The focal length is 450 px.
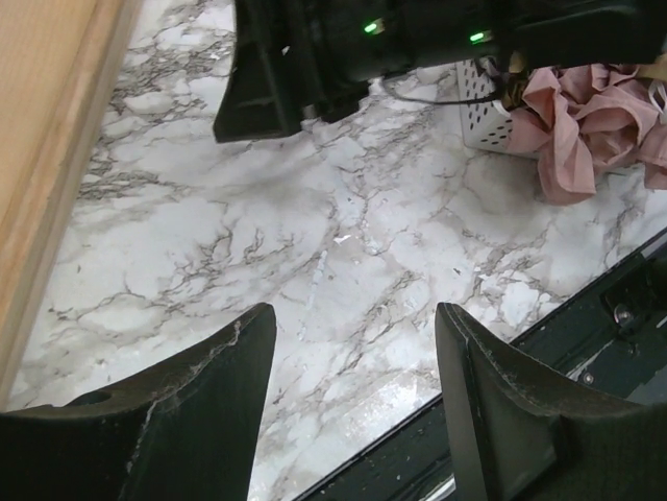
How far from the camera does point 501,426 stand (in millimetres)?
72

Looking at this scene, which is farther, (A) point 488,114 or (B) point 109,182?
(A) point 488,114

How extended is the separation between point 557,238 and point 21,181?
21.08 inches

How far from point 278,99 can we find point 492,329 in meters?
0.32

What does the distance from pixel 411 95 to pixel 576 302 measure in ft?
1.02

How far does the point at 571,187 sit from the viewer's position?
17.23 inches

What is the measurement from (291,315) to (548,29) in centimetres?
29.5

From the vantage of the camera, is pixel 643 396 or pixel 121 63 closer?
pixel 121 63

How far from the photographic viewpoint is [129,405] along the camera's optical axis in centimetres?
7.1

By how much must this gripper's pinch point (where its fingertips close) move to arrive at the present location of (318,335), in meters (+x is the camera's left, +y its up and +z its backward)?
(0.021, -0.056, -0.261)

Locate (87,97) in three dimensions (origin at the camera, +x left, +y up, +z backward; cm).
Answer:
(19.0, 11.8, -36.9)

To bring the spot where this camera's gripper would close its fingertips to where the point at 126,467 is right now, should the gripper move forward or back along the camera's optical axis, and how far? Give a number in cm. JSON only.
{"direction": "back", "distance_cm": 8.8}

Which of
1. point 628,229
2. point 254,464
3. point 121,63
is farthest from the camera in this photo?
point 628,229

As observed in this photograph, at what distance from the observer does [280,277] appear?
1.366ft

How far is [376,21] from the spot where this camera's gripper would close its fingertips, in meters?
0.18

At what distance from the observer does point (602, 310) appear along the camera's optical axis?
0.51 metres

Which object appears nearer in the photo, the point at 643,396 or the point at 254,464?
the point at 254,464

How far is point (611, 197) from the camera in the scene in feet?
1.87

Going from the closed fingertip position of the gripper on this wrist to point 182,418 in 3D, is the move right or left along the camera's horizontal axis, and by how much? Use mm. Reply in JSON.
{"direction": "left", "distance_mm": 33}

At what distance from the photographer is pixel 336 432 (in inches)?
15.28

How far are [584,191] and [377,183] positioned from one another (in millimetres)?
216

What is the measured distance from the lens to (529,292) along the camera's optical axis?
1.598 ft

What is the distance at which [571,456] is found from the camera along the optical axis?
0.05m

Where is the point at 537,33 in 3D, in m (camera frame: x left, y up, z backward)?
(-0.100, 0.106, -0.211)

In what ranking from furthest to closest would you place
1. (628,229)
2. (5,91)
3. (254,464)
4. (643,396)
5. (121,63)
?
1. (628,229)
2. (643,396)
3. (121,63)
4. (5,91)
5. (254,464)

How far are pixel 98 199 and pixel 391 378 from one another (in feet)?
0.97

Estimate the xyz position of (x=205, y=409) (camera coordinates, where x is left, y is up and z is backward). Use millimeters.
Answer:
(24, -30, -88)
